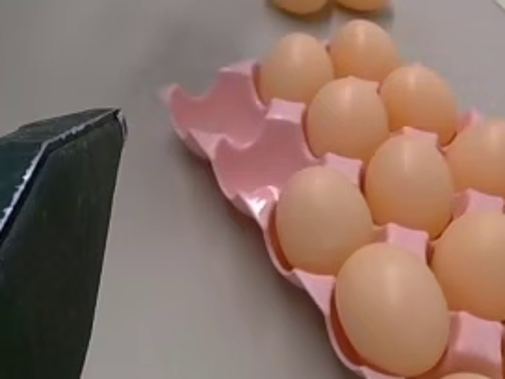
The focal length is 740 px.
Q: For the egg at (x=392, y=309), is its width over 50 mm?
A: no
